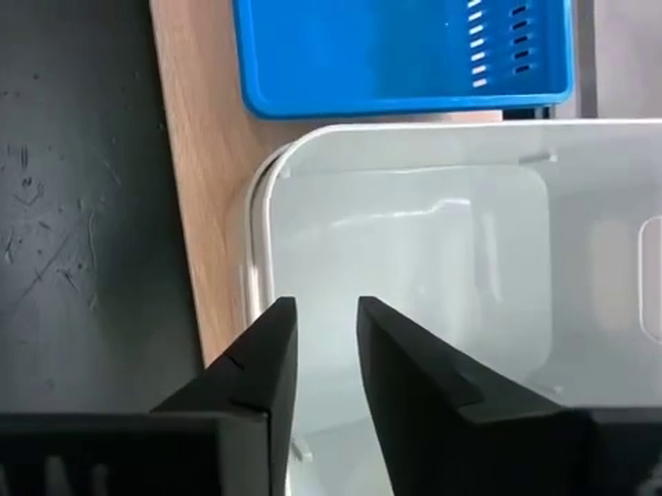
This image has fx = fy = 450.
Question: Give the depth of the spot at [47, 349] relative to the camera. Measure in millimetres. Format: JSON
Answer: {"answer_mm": 238}

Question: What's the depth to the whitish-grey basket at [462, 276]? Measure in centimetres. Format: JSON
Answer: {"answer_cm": 28.5}

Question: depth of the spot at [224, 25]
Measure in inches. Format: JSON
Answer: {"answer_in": 8.6}

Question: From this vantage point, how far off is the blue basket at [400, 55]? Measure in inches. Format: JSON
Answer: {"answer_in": 10.4}

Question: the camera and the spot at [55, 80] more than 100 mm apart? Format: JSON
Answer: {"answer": true}

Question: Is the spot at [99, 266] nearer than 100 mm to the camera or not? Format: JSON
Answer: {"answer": false}

